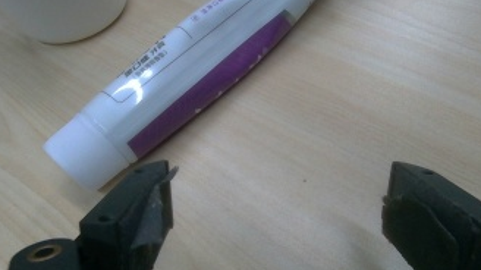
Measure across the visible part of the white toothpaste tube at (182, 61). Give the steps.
Real size ≈ 3.5 cm
Edge pixels: (162, 37), (214, 99)
Size in the image = √((214 - 162)² + (99 - 37)²) = 81 px
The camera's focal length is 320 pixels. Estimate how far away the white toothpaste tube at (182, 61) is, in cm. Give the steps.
Depth = focal length × real size / size in the image = 320 × 3.5 / 81 = 13.8 cm
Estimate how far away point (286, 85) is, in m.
0.163
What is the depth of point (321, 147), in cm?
14.4
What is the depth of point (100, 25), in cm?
19.2
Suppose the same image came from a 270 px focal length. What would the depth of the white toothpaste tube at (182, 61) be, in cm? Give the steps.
Depth = focal length × real size / size in the image = 270 × 3.5 / 81 = 11.7 cm
